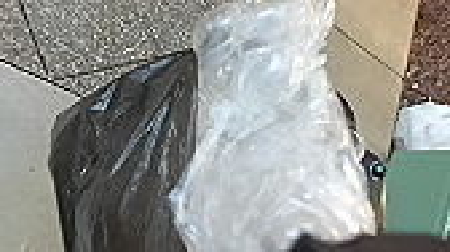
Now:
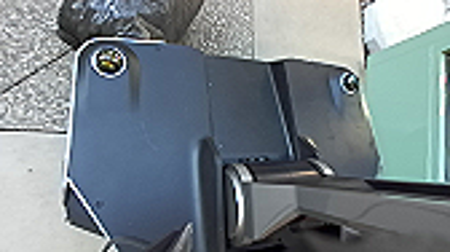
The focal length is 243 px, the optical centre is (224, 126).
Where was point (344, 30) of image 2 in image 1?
[379, 121]
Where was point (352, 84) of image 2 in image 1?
[377, 171]
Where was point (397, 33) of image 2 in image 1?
[425, 141]
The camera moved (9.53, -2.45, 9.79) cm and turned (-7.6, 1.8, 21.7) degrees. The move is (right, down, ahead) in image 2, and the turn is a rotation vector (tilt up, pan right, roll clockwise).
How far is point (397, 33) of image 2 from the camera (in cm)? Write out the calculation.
In image 1: (425, 141)
Lens distortion: small
Corrected for the turn = (425, 141) rotated by (7.6, -1.8, -21.7) degrees = (402, 36)
Parallax in x = 402 − 397 = 5 px, too small to triangulate
Depth ≈ 108.5 cm
